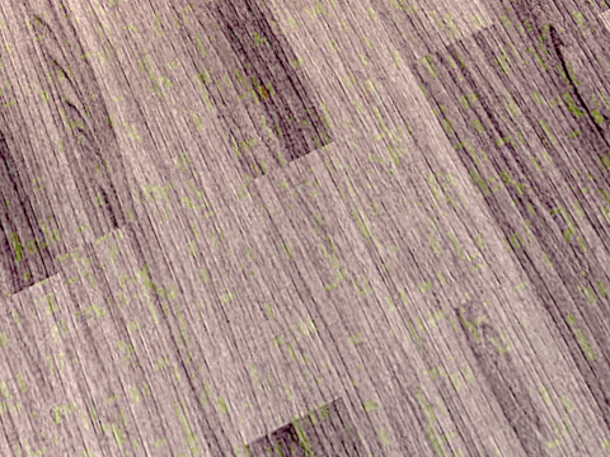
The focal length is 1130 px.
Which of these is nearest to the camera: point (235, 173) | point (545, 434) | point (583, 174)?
point (545, 434)

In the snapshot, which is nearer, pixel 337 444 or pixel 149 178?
pixel 337 444

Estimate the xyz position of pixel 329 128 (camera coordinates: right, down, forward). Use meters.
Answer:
(0.03, -0.12, 1.39)

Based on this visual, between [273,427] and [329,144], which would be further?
[329,144]

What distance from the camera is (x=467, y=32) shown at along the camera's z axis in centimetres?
139

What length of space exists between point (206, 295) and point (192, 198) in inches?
4.9

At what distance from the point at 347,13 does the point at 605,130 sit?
37 centimetres

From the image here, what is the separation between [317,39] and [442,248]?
327mm

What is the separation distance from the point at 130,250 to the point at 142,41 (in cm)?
29

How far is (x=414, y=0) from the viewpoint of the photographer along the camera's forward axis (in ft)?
4.67

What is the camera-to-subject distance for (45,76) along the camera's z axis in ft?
4.89

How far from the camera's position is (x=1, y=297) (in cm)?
140

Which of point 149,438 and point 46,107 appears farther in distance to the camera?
point 46,107

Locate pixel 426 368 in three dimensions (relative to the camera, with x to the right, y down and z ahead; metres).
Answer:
(0.14, 0.16, 1.26)

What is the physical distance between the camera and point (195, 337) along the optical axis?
4.37 feet

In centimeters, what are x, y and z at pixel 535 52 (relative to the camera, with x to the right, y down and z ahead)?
(29, -22, 136)

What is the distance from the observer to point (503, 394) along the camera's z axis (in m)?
1.24

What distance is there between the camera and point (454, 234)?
1.31 meters

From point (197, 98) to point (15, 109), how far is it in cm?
24

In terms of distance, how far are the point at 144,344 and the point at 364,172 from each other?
324mm

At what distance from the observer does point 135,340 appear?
1.34 metres

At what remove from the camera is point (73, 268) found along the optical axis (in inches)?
54.7

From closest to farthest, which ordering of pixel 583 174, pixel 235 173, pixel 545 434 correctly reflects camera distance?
1. pixel 545 434
2. pixel 583 174
3. pixel 235 173
